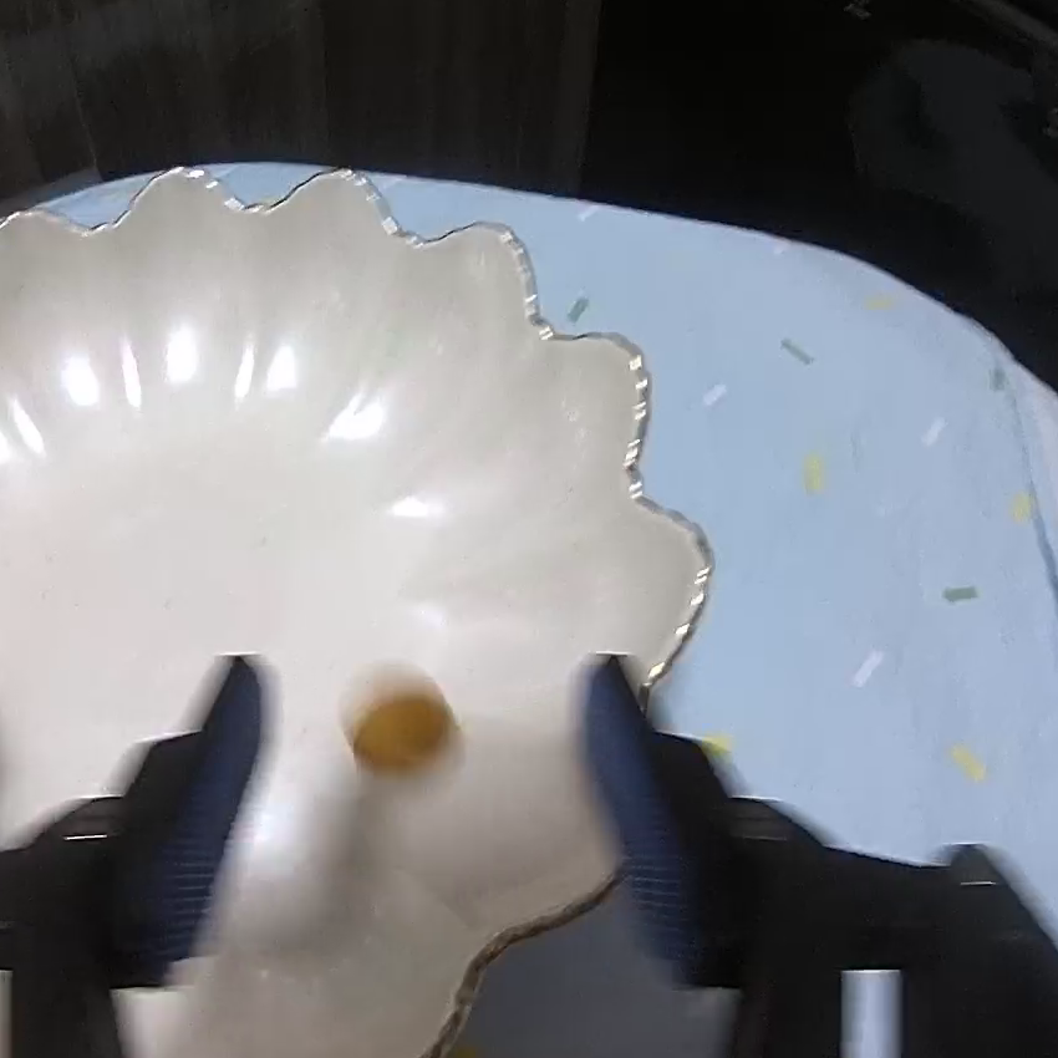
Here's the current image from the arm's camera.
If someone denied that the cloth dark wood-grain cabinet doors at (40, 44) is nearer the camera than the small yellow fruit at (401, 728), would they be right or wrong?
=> Right.
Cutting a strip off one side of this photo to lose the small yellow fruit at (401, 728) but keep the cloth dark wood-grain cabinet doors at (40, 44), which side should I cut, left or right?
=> Right.
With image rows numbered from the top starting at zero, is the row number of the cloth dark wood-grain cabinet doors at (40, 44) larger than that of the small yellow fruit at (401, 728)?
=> No.
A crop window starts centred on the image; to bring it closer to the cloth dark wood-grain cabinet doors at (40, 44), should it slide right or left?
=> Left.
